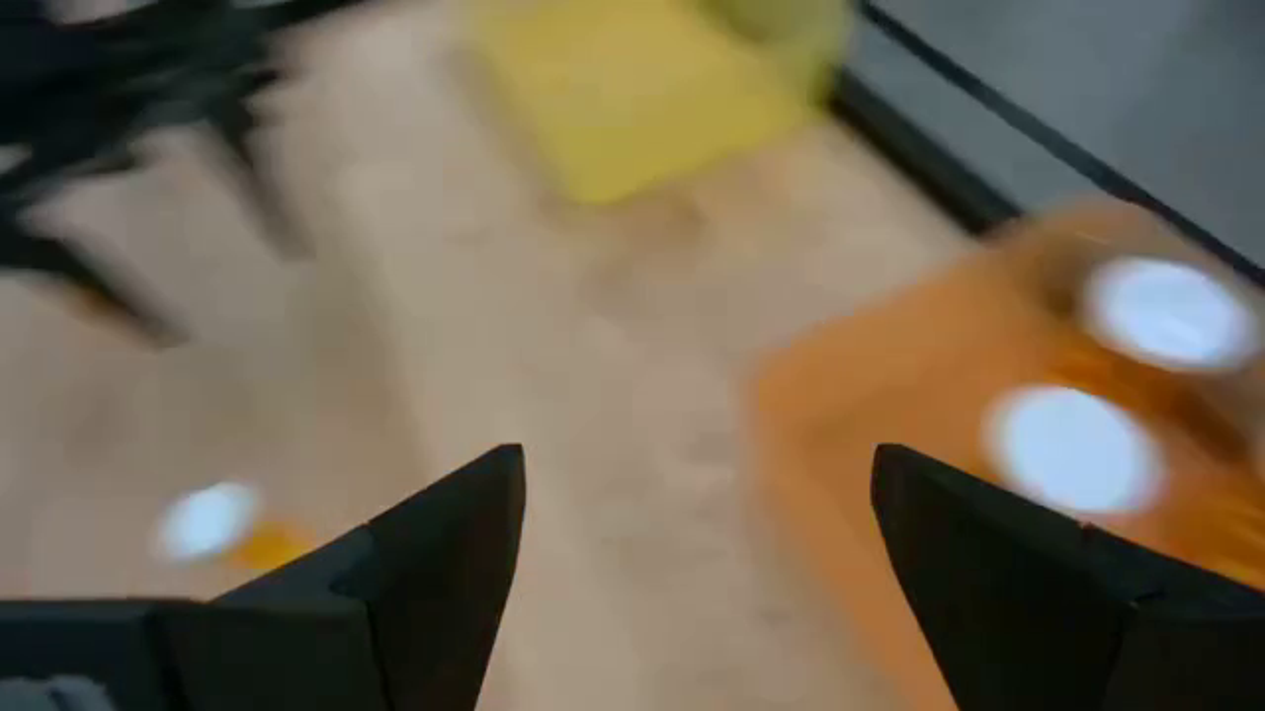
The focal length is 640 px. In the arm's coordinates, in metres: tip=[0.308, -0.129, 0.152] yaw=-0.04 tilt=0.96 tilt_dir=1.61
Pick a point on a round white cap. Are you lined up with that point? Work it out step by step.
Round white cap: at (1167, 316)
Where the gripper would land if lowered vertically: (711, 648)
Error right in the picture ≈ 0.169 m
Error up in the picture ≈ 0.093 m
Picture right, in the arm's axes = (cos(yaw), sin(yaw)) = (cos(-0.04), sin(-0.04)) = (0.999, -0.040)
Picture up, in the arm's axes = (-sin(yaw), cos(yaw)) = (0.040, 0.999)
Move = error right × picture right + error up × picture up = 0.169 × (0.999, -0.040) + 0.093 × (0.040, 0.999) = (0.173, 0.086) m
New position = tip + move = (0.308, -0.129) + (0.173, 0.086) = (0.481, -0.043) m
Length of the move = √(0.173² + 0.086²) = 0.193 m
Lined up (within 0.02 m)? 0.193 ≥ 0.02, so no
